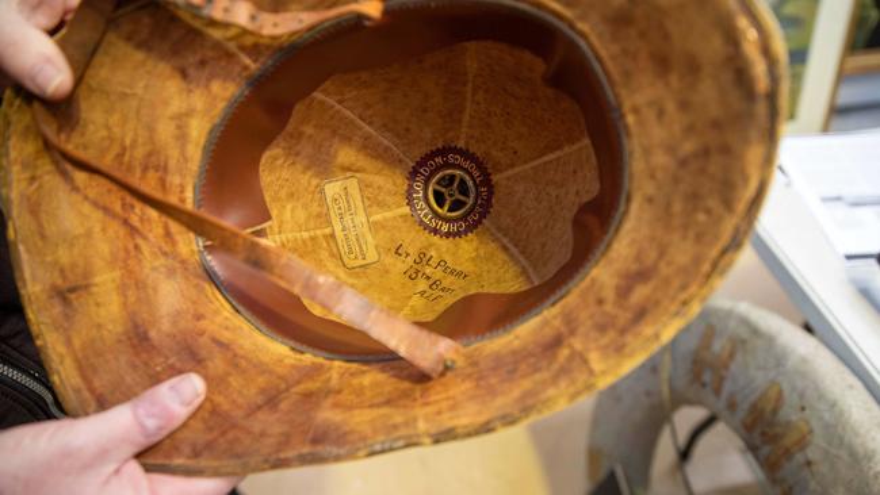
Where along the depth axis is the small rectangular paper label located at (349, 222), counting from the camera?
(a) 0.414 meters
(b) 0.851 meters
a

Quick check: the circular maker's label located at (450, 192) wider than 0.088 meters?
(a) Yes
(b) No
b

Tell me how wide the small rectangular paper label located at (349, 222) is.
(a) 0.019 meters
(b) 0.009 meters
a

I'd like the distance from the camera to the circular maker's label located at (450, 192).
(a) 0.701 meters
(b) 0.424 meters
b

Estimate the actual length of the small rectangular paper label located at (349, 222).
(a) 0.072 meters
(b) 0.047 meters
b

